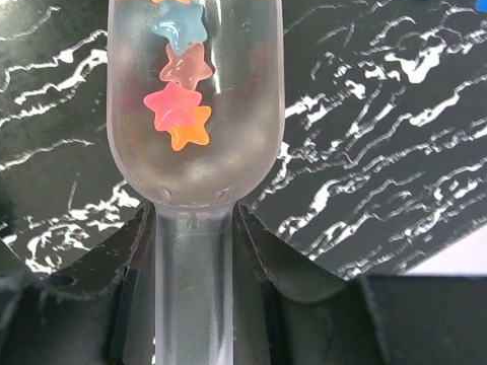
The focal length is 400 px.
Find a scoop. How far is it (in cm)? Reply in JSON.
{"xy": [197, 34], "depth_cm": 11.9}
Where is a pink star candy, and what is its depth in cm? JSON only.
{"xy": [174, 103], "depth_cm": 11.9}
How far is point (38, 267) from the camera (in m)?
0.292
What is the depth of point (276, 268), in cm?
8.0
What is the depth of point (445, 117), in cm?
36.2
